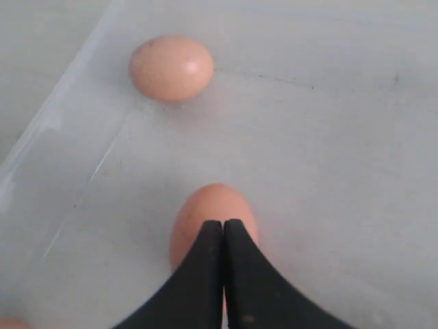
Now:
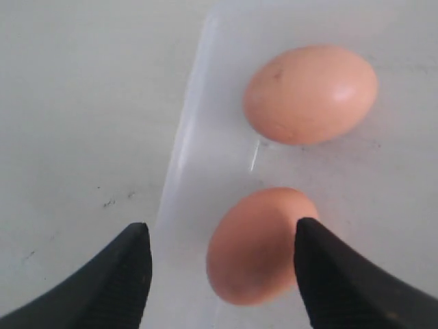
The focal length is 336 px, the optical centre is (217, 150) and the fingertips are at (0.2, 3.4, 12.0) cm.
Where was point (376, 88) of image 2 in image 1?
[211, 70]
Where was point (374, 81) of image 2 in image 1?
[210, 65]
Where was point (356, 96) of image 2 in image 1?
[197, 70]
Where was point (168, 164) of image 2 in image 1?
[47, 96]
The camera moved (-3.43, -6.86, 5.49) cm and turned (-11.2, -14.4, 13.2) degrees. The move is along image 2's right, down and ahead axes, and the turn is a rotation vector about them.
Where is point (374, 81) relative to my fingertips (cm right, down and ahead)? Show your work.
Same point in image 1: (210, 65)
Lens distortion: small
With the camera's turn undone = (210, 65) rotated by (11.2, 14.4, -13.2) degrees = (268, -18)
Disparity in x = 268 − 374 = -106 px
Pixels from centre = 268 − 217 = 51 px
Depth = (focal length × move right − pixels from centre × move ahead) / disparity = (336 × (-3.43) − 51 × 5.49) / (-106) = (-1152.48 − 279.99) / (-106) = -1432.47 / (-106) = 13.5 cm
Right of the camera = (x − centre x) × depth / focal length = (374 − 217) × 13.5 / 336 = 6.3 cm
Down from the camera = (y − centre y) × depth / focal length = (81 − 150) × 13.5 / 336 = -2.8 cm
Offset = (right, down, depth) − fingertips = (6.3, -2.8, 13.5) − (0.2, 3.4, 12.0) = (6.1, -6.2, 1.5) cm
Would the fingertips close on that exact spot? no
